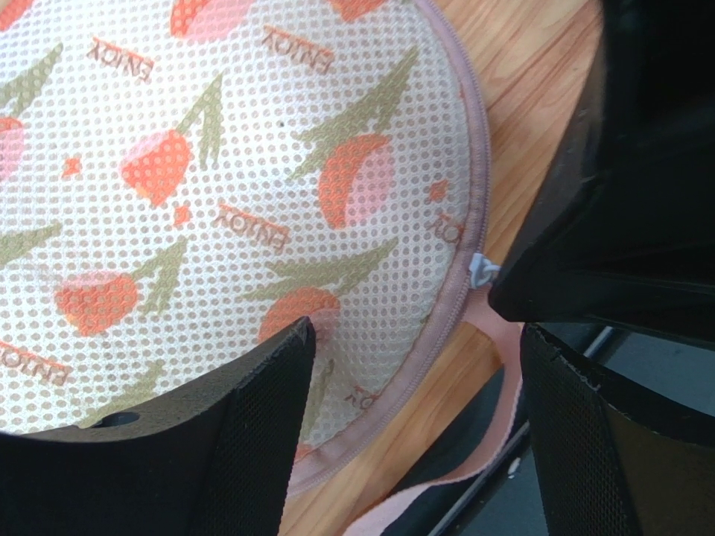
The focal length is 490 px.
**What's the z-distance of the pink strap from the camera?**
0.176 meters.

**What is the depth gap between the gripper fingertips and the bag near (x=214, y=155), along the approach direction only?**
0.047 meters.

**The bag, left or right of the fingertips, and how much?**
0.065 meters to the left.

**how far left-right is the pink strap relative to the hand**
0.029 meters to the right.

